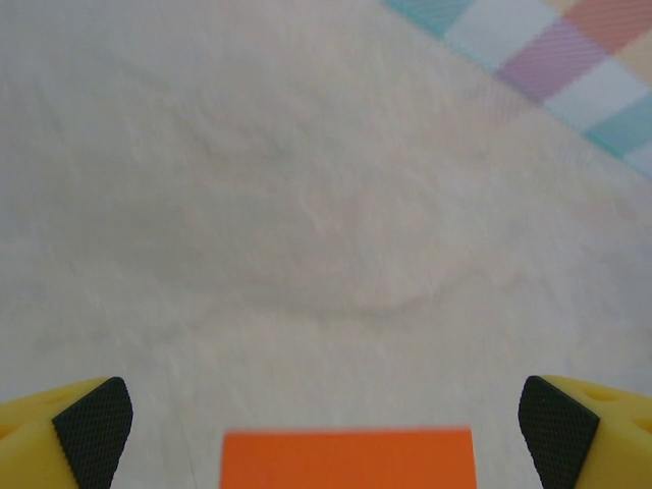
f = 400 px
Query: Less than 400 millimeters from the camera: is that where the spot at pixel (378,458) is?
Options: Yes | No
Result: Yes
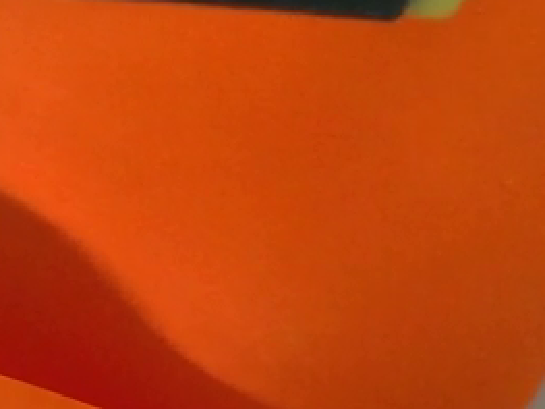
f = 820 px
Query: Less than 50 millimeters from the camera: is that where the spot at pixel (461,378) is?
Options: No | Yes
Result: No
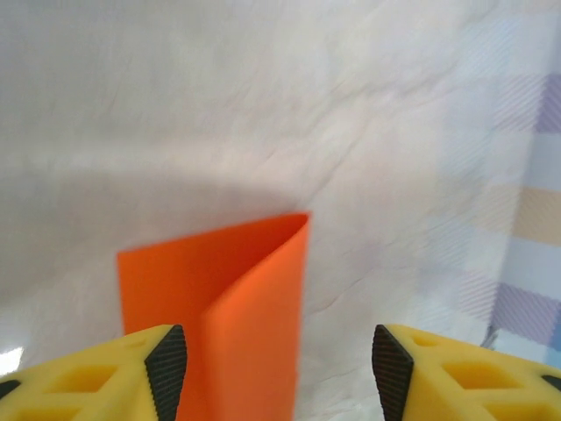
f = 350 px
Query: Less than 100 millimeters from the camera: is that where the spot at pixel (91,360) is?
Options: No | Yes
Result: Yes
